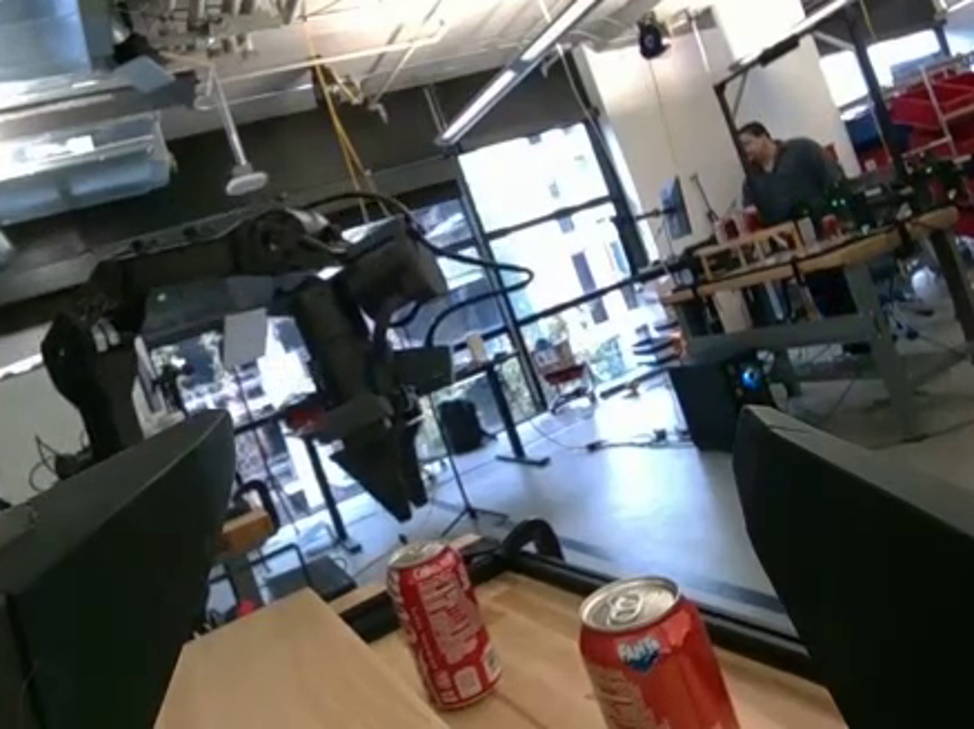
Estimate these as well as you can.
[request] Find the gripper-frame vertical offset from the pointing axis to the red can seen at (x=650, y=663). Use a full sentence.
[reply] Seen from the wrist camera, the red can seen at (x=650, y=663) sits off the gripper axis vertically, at 0.225 m down.
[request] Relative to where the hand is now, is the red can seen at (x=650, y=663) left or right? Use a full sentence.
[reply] The side of the gripper that the red can seen at (x=650, y=663) is on is the right.
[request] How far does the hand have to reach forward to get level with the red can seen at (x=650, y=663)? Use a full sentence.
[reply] Counting only the direction the gripper points, the red can seen at (x=650, y=663) is ahead of the jaw tips by 0.181 m.
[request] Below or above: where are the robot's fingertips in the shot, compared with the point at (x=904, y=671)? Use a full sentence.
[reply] In the shot, the robot's fingertips are above the point at (x=904, y=671).
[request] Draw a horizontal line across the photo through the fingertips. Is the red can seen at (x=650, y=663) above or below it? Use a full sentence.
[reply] In the photo, the red can seen at (x=650, y=663) is below the fingertips.
